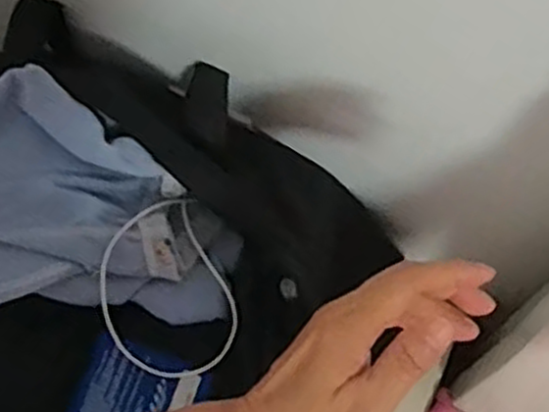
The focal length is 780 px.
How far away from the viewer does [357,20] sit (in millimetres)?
741

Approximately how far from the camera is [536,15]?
75.3 centimetres

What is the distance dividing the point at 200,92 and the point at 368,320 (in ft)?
1.135

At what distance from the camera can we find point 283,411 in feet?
1.121

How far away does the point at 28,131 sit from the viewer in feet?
1.833

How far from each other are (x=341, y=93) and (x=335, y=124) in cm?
3.6

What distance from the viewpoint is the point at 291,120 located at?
690 mm

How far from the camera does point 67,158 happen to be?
1.853ft

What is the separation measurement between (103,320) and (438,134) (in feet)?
1.324

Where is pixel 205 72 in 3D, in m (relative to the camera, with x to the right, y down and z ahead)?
(-0.057, -0.110, 0.657)

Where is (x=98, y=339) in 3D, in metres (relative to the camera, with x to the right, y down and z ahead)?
(-0.129, 0.099, 0.568)

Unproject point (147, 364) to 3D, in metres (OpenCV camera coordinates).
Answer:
(-0.094, 0.118, 0.574)

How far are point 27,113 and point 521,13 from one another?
46.2 cm

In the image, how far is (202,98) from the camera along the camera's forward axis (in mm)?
642

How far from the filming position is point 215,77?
65.4 cm

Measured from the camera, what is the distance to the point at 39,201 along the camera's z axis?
560 mm
